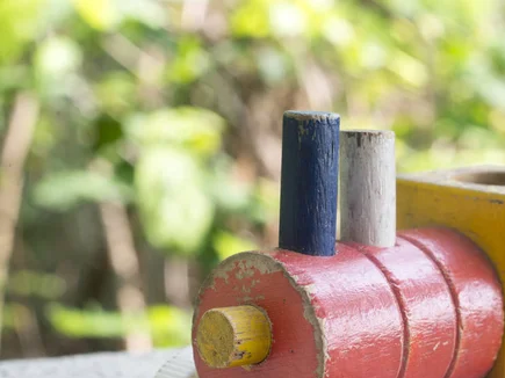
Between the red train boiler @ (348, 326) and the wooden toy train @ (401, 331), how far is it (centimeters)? The vector from the wooden toy train @ (401, 331) to the red train boiler @ (348, 326) has a length of 2.1 cm.
